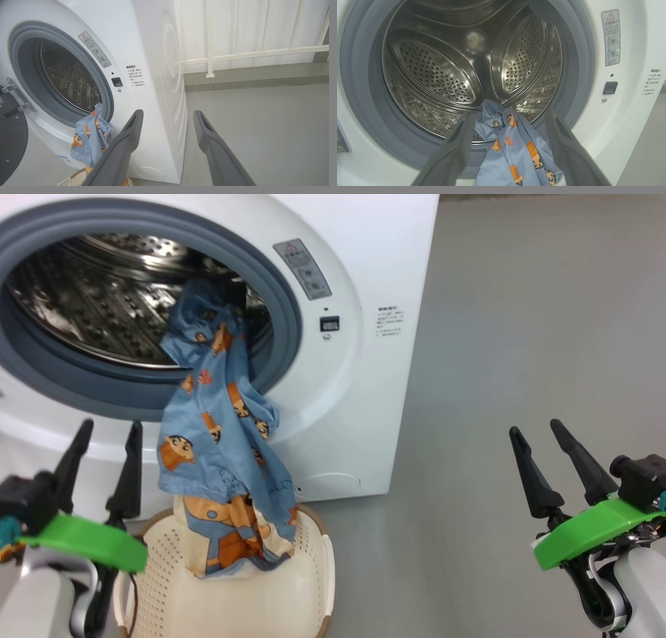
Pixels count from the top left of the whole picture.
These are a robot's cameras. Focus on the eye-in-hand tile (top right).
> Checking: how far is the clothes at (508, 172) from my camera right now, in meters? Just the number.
0.301
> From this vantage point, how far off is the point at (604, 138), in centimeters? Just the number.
32.7
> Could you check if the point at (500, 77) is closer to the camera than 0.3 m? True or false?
False.
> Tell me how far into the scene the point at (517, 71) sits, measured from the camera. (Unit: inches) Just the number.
25.3
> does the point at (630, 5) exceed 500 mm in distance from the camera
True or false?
False.
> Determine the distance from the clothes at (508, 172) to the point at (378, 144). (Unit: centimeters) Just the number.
19.8
